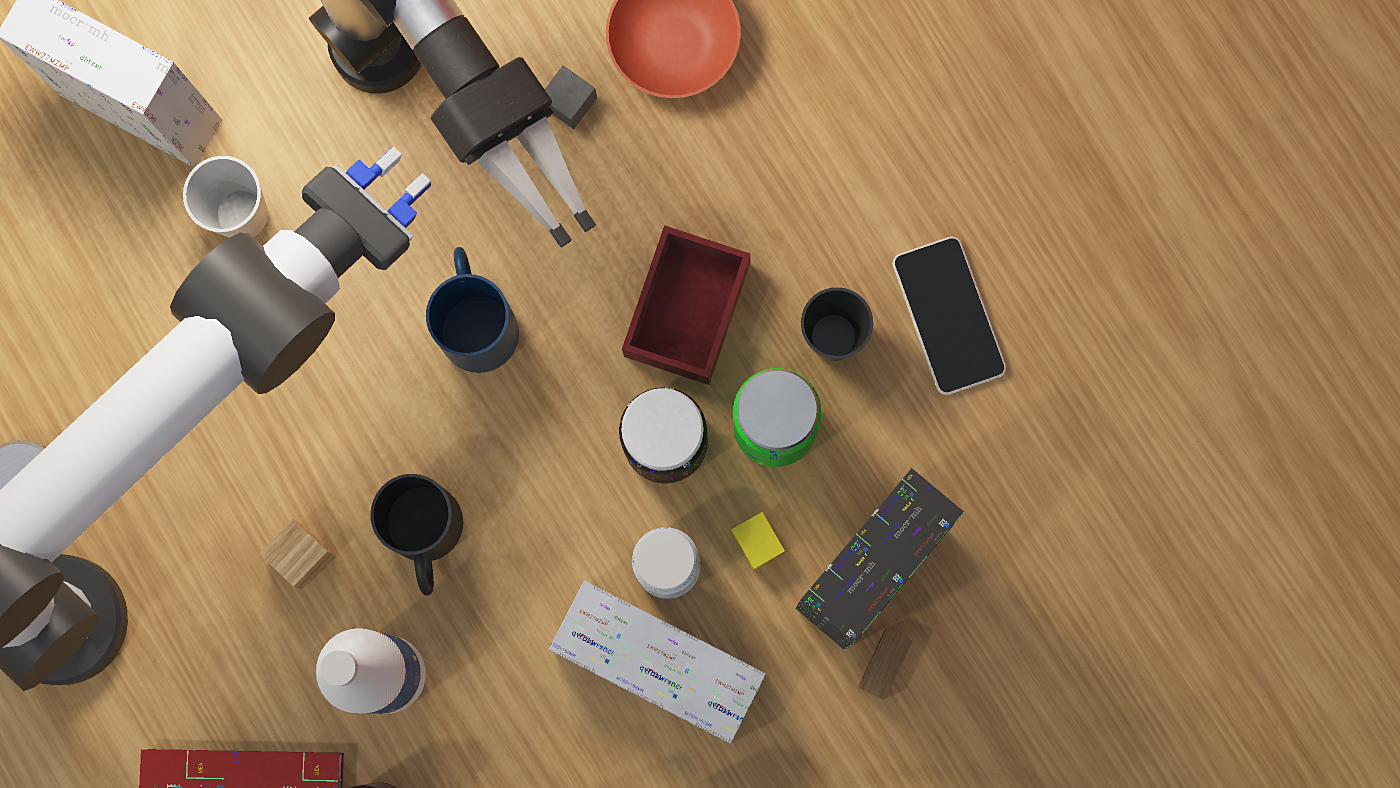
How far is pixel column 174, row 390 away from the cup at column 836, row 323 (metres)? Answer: 0.69m
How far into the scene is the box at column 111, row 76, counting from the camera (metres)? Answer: 2.25m
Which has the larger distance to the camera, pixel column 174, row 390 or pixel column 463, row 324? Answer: Pixel column 463, row 324
